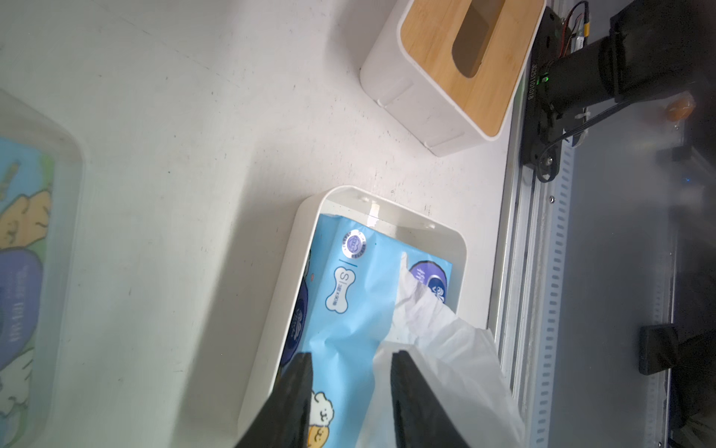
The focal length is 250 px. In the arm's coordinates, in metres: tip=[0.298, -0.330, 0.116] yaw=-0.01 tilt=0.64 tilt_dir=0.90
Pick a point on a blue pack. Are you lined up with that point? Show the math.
Blue pack: pixel (348, 295)
Going straight down, the gripper lands at: (321, 324)
Offset right in the picture ≈ 0.016 m
Offset up in the picture ≈ 0.013 m
Picture right, in the arm's axes = (cos(yaw), sin(yaw)) = (cos(-0.01), sin(-0.01)) = (1.000, -0.010)
Picture up, in the arm's axes = (-sin(yaw), cos(yaw)) = (0.010, 1.000)
Move = offset right × picture right + offset up × picture up = 0.016 × (1.000, -0.010) + 0.013 × (0.010, 1.000) = (0.016, 0.013) m
Goal = tip + move = (0.298, -0.330) + (0.016, 0.013) = (0.314, -0.317) m
Distance to move = √(0.016² + 0.013²) = 0.021 m
Lined up (within 0.02 m)? 0.021 ≥ 0.02, so no
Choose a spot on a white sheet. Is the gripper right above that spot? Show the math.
White sheet: pixel (434, 329)
Going straight down, the gripper lands at: (321, 324)
Offset right in the picture ≈ 0.071 m
Offset up in the picture ≈ -0.011 m
Picture right, in the arm's axes = (cos(yaw), sin(yaw)) = (cos(-0.01), sin(-0.01)) = (1.000, -0.010)
Picture up, in the arm's axes = (-sin(yaw), cos(yaw)) = (0.010, 1.000)
Move = offset right × picture right + offset up × picture up = 0.071 × (1.000, -0.010) + (-0.011) × (0.010, 1.000) = (0.071, -0.012) m
Goal = tip + move = (0.298, -0.330) + (0.071, -0.012) = (0.369, -0.342) m
Distance to move = √(0.071² + (-0.012)²) = 0.072 m
Lined up (within 0.02 m)? 0.072 ≥ 0.02, so no
